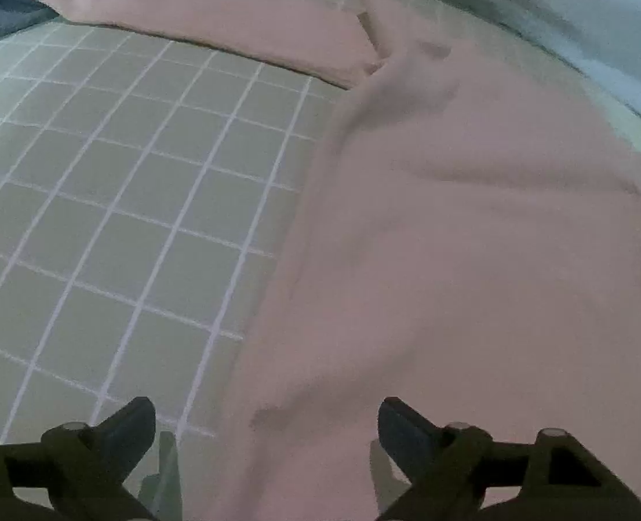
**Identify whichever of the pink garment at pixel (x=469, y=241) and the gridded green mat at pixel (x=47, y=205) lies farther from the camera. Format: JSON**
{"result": "pink garment"}

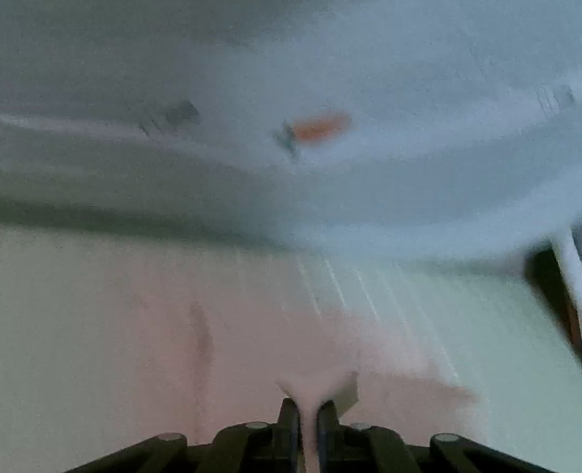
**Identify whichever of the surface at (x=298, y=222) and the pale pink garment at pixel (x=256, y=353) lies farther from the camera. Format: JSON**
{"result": "surface at (x=298, y=222)"}

